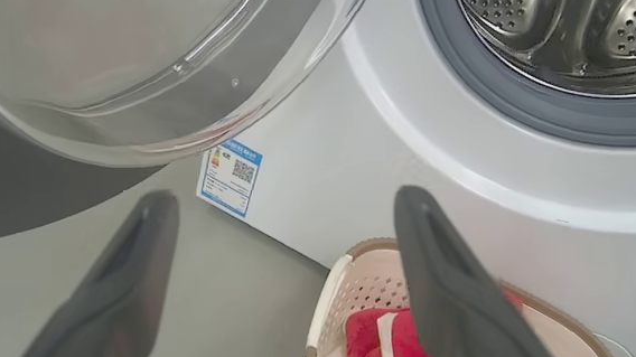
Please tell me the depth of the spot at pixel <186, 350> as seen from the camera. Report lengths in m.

It's 0.575 m away.

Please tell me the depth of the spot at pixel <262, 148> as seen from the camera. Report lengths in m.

It's 0.620 m away.

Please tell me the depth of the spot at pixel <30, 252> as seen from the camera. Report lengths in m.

It's 0.593 m away.

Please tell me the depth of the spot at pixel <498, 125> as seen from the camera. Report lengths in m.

It's 0.515 m away.

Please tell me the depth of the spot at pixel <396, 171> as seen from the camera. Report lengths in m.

It's 0.562 m away.

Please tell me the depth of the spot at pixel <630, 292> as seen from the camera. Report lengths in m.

It's 0.535 m away.

